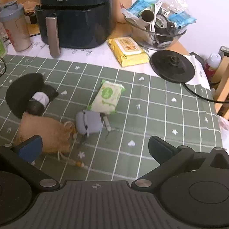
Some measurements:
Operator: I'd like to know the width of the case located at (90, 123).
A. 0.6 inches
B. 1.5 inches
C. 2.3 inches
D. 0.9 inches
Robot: C
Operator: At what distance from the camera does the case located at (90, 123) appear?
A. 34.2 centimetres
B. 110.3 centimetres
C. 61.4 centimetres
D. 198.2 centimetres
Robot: A
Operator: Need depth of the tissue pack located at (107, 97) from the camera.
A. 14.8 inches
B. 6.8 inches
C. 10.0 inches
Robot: A
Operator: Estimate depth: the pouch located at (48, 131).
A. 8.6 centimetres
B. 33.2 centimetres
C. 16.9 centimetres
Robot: B
